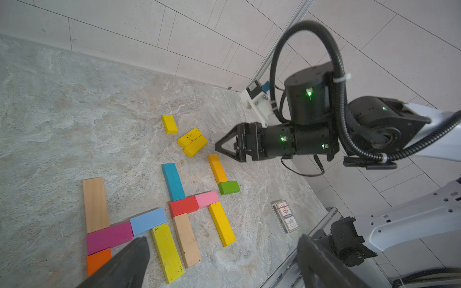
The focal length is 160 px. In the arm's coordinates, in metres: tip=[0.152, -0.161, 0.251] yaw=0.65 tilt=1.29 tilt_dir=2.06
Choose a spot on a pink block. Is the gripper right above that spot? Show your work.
Pink block: at (106, 238)
Going straight down, the gripper lands: below the picture
Offset right in the picture: about -0.078 m
Offset up in the picture: about 0.056 m
Picture right, in the arm's axes = (cos(yaw), sin(yaw)) = (cos(0.65), sin(0.65)) = (0.796, 0.605)
Picture up, in the arm's axes = (-sin(yaw), cos(yaw)) = (-0.605, 0.796)
Move = offset right * picture right + offset up * picture up = -0.078 * (0.796, 0.605) + 0.056 * (-0.605, 0.796) = (-0.096, -0.003) m
New position = tip + move = (0.152, -0.161) + (-0.096, -0.003) = (0.056, -0.164) m
Distance to move = sqrt((-0.096)^2 + (-0.003)^2) = 0.096 m
Lined up (within 0.02 m)? 0.096 >= 0.02, so no
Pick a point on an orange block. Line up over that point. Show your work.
Orange block: at (96, 259)
Going straight down, the gripper lands: below the picture
Offset right in the picture: about -0.078 m
Offset up in the picture: about 0.029 m
Picture right, in the arm's axes = (cos(yaw), sin(yaw)) = (cos(0.65), sin(0.65)) = (0.796, 0.605)
Picture up, in the arm's axes = (-sin(yaw), cos(yaw)) = (-0.605, 0.796)
Move = offset right * picture right + offset up * picture up = -0.078 * (0.796, 0.605) + 0.029 * (-0.605, 0.796) = (-0.080, -0.024) m
New position = tip + move = (0.152, -0.161) + (-0.080, -0.024) = (0.072, -0.185) m
Distance to move = sqrt((-0.080)^2 + (-0.024)^2) = 0.084 m
Lined up already (within 0.02 m)? 0.084 >= 0.02, so no
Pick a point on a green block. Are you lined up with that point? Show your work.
Green block: at (229, 187)
Going straight down, the gripper lands: below the picture
Offset right in the picture: about 0.152 m
Offset up in the picture: about 0.215 m
Picture right, in the arm's axes = (cos(yaw), sin(yaw)) = (cos(0.65), sin(0.65)) = (0.796, 0.605)
Picture up, in the arm's axes = (-sin(yaw), cos(yaw)) = (-0.605, 0.796)
Move = offset right * picture right + offset up * picture up = 0.152 * (0.796, 0.605) + 0.215 * (-0.605, 0.796) = (-0.009, 0.263) m
New position = tip + move = (0.152, -0.161) + (-0.009, 0.263) = (0.143, 0.102) m
Distance to move = sqrt((-0.009)^2 + 0.263^2) = 0.263 m
Lined up (within 0.02 m)? 0.263 >= 0.02, so no
